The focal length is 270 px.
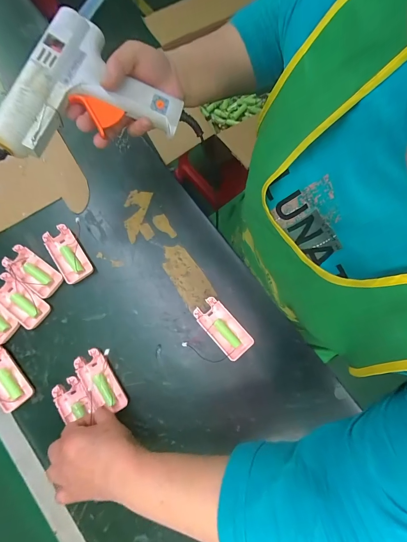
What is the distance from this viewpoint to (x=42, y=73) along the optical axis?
283 mm

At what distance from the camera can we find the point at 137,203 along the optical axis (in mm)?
455

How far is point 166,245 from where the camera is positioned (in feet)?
1.442

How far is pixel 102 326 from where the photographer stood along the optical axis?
41.8cm

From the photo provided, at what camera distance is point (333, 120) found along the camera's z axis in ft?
0.718

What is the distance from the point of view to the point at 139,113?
0.322 metres

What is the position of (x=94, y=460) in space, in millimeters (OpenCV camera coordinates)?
(-119, 205, 290)

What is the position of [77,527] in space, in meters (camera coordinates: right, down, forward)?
(-0.173, 0.352, 0.367)

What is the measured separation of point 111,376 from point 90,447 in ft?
0.360

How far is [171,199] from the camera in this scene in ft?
1.519

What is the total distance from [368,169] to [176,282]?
0.297 metres

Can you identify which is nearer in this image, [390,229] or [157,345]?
[390,229]

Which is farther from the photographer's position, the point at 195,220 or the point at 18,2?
the point at 18,2

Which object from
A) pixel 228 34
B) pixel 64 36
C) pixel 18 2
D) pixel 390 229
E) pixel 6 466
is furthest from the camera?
pixel 18 2

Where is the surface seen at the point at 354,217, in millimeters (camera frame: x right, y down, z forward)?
(127, -44, 224)

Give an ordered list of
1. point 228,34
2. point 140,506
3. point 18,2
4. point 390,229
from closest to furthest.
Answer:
point 390,229
point 140,506
point 228,34
point 18,2

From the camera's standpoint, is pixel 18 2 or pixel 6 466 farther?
pixel 18 2

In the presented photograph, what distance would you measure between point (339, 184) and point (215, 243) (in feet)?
0.760

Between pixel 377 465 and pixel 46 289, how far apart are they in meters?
0.454

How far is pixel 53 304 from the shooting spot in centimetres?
42.3

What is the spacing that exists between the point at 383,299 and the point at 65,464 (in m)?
0.369

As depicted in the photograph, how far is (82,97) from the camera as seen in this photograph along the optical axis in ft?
1.015

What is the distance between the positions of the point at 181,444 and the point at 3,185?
51.0cm
